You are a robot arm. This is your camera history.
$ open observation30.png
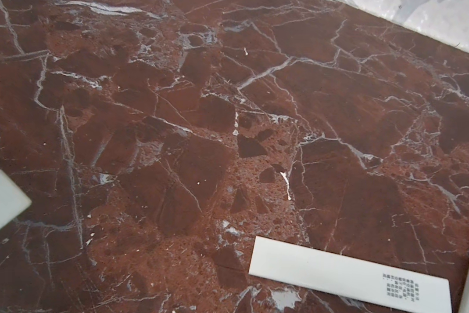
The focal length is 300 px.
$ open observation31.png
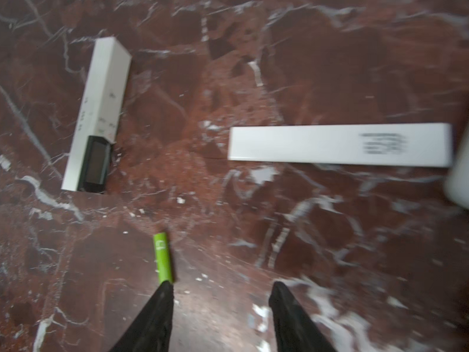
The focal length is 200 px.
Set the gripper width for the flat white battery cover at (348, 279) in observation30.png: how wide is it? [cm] 2.9 cm
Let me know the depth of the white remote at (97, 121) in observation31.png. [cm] 19.9 cm
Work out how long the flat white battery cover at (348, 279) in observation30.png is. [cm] 15.2 cm
